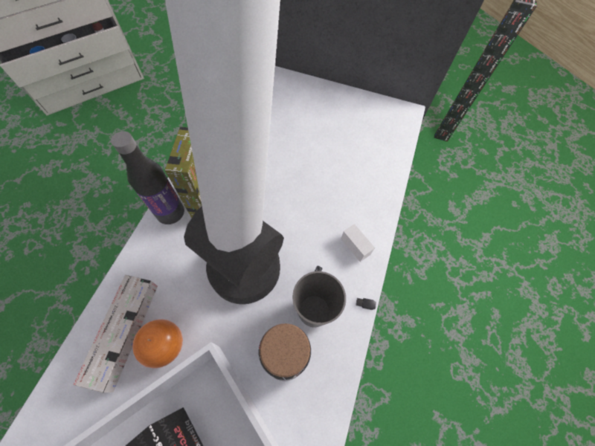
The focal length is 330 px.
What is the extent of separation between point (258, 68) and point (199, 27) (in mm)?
50

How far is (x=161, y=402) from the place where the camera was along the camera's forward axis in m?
0.543

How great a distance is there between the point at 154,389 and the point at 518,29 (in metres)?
1.795

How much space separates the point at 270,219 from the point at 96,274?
1.300 metres

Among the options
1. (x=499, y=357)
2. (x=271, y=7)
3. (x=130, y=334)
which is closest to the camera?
(x=271, y=7)

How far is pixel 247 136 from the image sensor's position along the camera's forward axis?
0.301m

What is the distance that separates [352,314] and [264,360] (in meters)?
0.230

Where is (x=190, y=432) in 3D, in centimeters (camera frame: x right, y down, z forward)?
(-15.9, 31.2, 49.3)

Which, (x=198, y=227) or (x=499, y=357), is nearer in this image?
(x=198, y=227)

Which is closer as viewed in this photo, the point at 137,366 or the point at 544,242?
the point at 137,366

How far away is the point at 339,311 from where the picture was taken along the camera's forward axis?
1.726 ft

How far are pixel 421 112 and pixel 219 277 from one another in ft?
2.124

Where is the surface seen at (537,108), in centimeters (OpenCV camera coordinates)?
(157.7, -75.6, 217.4)

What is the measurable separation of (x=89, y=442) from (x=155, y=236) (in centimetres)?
35.3

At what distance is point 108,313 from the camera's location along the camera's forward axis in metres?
0.569

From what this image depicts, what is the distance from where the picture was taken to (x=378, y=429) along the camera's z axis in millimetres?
1345

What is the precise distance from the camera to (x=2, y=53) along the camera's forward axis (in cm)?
169.0

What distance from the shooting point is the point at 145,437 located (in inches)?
17.54

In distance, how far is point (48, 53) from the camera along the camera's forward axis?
1657 mm

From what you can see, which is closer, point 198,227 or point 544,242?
point 198,227

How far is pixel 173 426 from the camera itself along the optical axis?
477mm

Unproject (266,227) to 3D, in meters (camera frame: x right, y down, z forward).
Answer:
(-0.047, 0.006, 0.498)

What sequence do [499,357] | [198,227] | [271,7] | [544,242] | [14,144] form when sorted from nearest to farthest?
[271,7], [198,227], [499,357], [544,242], [14,144]
